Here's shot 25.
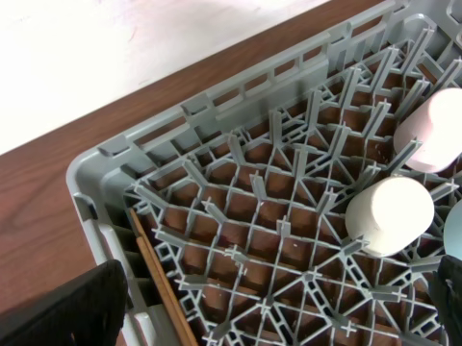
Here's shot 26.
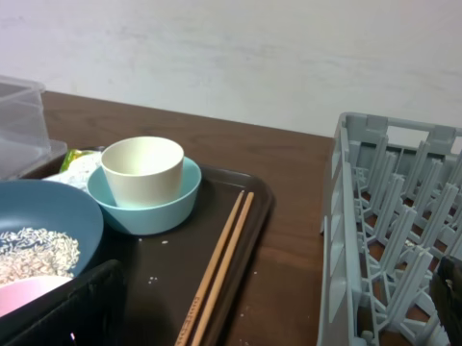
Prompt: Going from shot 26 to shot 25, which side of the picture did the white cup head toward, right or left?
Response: Right.

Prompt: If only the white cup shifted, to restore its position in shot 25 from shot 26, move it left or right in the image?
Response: Right.

